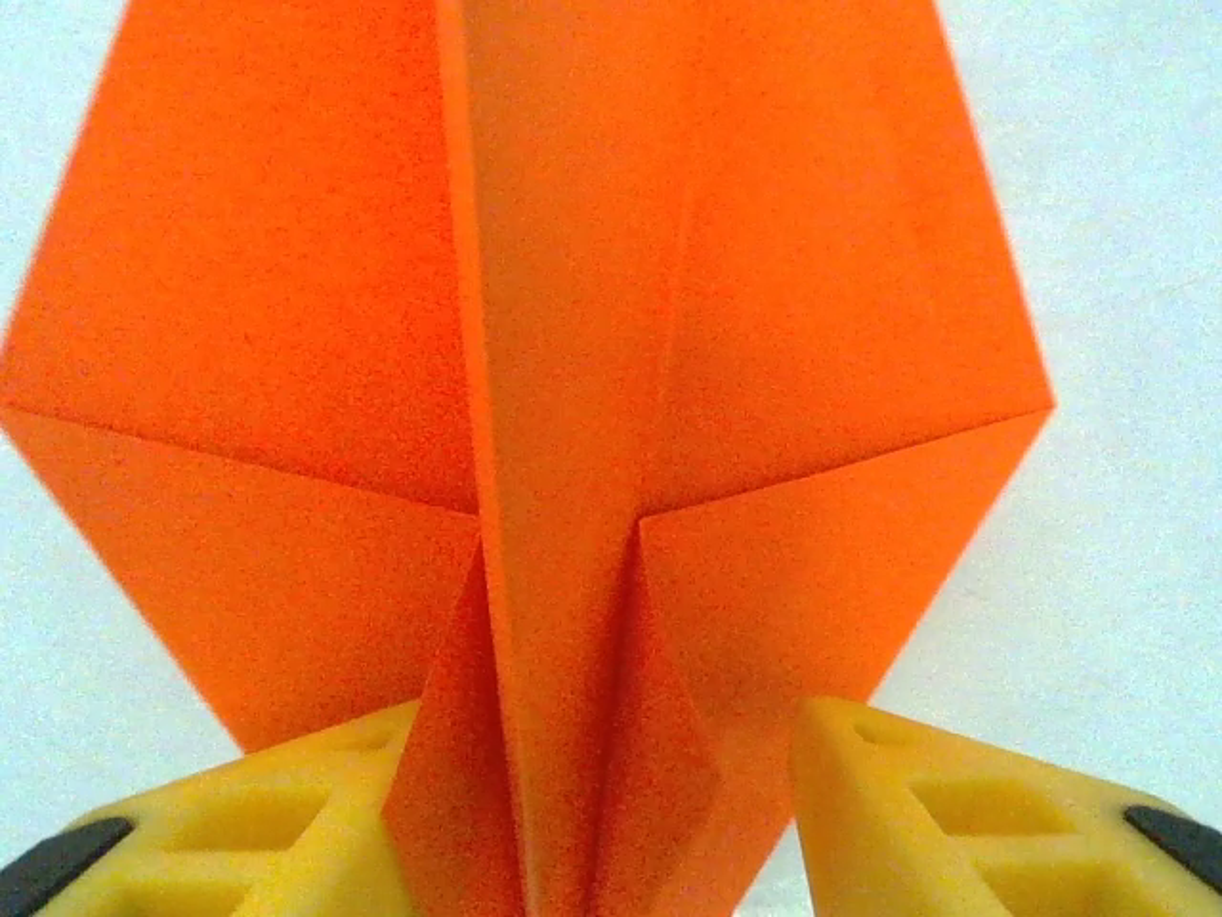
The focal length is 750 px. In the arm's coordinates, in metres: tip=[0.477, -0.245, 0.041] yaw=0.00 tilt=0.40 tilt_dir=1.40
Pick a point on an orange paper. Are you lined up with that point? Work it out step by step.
Orange paper: pixel (676, 323)
Where the gripper would land: (624, 737)
Error right in the image ~ 0.007 m
Error up in the image ~ 0.052 m
Image right, in the arm's axes = (cos(yaw), sin(yaw)) = (cos(0.00), sin(0.00)) = (1.000, 0.000)
Image up, in the arm's axes = (-sin(yaw), cos(yaw)) = (0.000, 1.000)
Move = error right * image right + error up * image up = 0.007 * (1.000, 0.000) + 0.052 * (0.000, 1.000) = (0.007, 0.052) m
Goal = tip + move = (0.477, -0.245) + (0.007, 0.052) = (0.484, -0.193) m
Distance to move = sqrt(0.007**2 + 0.052**2) = 0.052 m
Lined up (within 0.02 m)? 0.052 >= 0.02, so no
